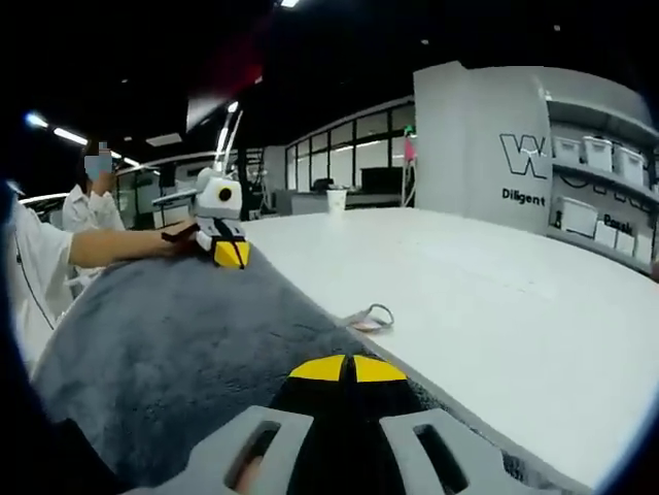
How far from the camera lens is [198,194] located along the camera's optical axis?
10.77 inches

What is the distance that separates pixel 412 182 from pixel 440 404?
277.1cm

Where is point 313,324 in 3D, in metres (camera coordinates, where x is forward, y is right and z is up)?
(0.157, -0.022, -0.050)

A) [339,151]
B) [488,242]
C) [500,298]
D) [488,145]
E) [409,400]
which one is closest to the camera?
[409,400]

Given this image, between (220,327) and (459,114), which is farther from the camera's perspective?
(459,114)

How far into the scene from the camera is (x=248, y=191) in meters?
0.755

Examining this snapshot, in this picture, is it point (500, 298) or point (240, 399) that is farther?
point (500, 298)

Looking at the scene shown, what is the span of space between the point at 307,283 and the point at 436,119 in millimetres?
2821

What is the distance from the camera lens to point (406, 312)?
0.177m

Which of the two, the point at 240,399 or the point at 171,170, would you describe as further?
the point at 171,170

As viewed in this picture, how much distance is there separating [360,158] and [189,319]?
4706 millimetres

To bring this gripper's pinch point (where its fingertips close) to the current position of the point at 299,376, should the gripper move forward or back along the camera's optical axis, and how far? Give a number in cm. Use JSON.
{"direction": "back", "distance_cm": 4.5}

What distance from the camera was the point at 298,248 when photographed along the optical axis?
36.4cm

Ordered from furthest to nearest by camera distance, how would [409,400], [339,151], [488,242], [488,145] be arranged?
[339,151] > [488,145] > [488,242] > [409,400]

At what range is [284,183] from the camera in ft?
21.499

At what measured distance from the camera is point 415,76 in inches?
81.37

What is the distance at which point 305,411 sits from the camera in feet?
0.198

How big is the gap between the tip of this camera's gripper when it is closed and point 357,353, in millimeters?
5

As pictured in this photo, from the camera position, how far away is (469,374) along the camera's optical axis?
0.341ft

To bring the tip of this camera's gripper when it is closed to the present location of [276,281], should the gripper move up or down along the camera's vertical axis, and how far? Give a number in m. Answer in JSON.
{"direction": "up", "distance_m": 0.030}

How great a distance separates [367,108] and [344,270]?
4646mm

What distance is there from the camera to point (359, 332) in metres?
0.153

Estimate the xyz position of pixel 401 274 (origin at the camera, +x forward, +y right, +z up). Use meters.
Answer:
(0.257, 0.070, -0.020)

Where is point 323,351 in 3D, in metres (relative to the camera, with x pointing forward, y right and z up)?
(0.128, -0.012, -0.058)

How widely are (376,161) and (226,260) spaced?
13.938 feet

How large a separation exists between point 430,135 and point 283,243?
2653 millimetres

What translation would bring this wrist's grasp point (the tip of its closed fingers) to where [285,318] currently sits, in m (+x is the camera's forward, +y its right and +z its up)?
(0.036, -0.056, 0.008)
